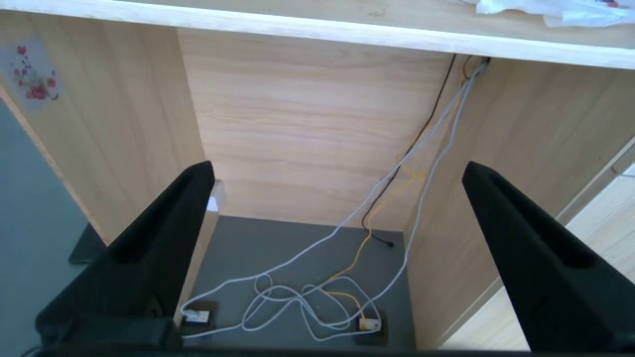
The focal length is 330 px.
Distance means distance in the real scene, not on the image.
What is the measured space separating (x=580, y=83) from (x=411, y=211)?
2.569ft

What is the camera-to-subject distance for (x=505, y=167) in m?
0.667

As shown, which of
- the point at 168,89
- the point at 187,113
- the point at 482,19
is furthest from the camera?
the point at 187,113

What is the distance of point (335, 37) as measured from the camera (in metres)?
0.297

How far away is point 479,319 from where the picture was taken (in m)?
0.758

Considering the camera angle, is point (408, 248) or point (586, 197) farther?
point (408, 248)

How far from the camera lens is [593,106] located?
469 mm

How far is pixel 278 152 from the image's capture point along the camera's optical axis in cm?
108.2

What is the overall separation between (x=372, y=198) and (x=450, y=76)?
504 mm

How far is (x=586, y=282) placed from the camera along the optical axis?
7.9cm

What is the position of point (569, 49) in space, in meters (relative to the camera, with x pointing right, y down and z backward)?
(0.217, -0.120, -0.287)

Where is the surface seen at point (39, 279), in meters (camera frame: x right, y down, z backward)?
(-0.977, 0.321, -1.160)

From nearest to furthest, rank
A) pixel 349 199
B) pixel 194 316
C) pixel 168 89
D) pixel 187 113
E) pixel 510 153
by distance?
1. pixel 510 153
2. pixel 168 89
3. pixel 187 113
4. pixel 194 316
5. pixel 349 199

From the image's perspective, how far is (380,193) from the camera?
3.890 ft

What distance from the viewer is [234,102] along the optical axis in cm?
95.8

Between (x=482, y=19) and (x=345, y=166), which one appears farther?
(x=345, y=166)

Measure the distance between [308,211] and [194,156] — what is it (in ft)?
1.551

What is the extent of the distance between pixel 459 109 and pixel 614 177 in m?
0.501

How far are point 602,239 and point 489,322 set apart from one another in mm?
358

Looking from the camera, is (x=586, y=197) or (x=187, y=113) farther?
(x=187, y=113)

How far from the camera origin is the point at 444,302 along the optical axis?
88.9 centimetres

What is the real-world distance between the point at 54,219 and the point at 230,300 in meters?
0.803

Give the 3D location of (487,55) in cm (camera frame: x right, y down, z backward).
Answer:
(15.2, -11.9, -29.7)
